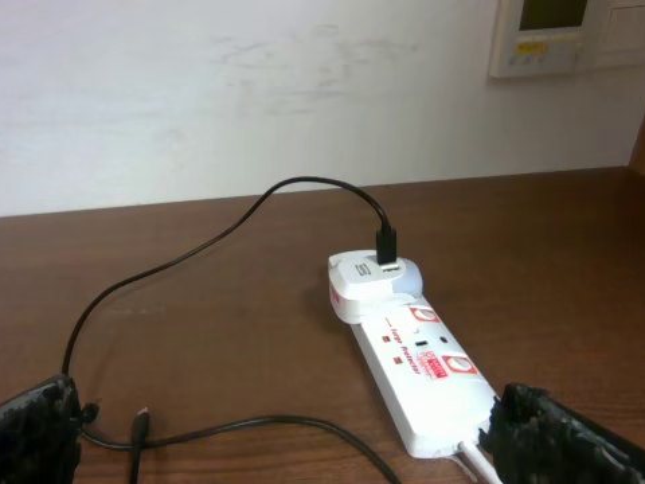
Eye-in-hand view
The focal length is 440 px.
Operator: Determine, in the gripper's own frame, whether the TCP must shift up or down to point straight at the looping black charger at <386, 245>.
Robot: Down
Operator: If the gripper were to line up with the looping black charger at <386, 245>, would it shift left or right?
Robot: Right
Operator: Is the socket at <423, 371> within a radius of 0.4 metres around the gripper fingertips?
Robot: Yes
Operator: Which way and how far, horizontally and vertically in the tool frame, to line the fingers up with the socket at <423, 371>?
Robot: Right by 0.087 metres; down by 0.128 metres
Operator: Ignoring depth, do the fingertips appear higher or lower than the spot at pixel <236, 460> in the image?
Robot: Higher
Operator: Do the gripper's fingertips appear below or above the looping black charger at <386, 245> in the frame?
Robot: Below
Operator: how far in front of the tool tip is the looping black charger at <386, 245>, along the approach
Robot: Approximately 0.235 metres
